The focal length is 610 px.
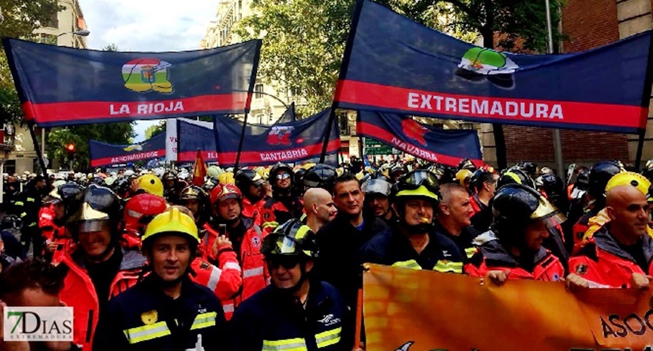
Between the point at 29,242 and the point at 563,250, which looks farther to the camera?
the point at 29,242

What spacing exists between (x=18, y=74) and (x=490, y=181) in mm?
5582

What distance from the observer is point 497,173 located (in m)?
9.05

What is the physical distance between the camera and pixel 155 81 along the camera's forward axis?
8109 mm

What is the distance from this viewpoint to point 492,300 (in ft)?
10.5

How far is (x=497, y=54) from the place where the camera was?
6.97 metres

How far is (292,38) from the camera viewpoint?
36531 millimetres

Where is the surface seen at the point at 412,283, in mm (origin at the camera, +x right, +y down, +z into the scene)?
(464, 581, 3299)

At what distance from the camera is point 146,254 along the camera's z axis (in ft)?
10.5

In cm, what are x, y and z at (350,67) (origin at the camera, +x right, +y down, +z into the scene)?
(27, -121, 684)

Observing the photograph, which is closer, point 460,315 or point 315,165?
point 460,315

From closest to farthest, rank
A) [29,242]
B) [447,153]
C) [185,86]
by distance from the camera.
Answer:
[185,86] → [447,153] → [29,242]

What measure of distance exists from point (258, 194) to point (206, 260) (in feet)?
11.5

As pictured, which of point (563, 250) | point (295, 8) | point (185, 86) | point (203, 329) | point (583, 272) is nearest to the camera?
point (203, 329)

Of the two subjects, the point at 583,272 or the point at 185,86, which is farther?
the point at 185,86

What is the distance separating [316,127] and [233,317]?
9263 mm

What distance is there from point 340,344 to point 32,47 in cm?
591

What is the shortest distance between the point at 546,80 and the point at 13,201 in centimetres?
1321

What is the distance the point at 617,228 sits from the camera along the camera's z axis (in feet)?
12.3

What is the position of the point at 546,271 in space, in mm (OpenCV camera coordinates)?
(1246, 544, 3465)

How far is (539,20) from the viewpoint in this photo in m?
15.9

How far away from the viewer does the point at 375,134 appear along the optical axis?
31.4 ft

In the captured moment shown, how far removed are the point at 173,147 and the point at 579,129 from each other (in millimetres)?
12324
